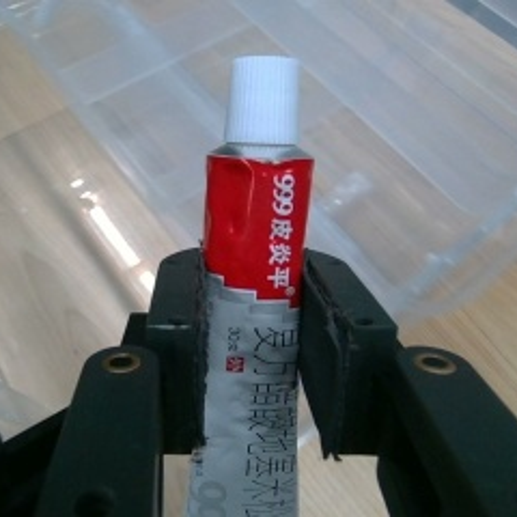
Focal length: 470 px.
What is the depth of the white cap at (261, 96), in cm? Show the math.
True span ≈ 1.7 cm
Opposite edges: (261, 57), (261, 143)
Apparent span = 143 - 57 = 86 px
Depth = focal length * true span / apparent span = 470 * 1.7 / 86 = 9.3 cm
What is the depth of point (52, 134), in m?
0.39
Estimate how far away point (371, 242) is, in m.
0.35
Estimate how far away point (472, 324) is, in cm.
32.6
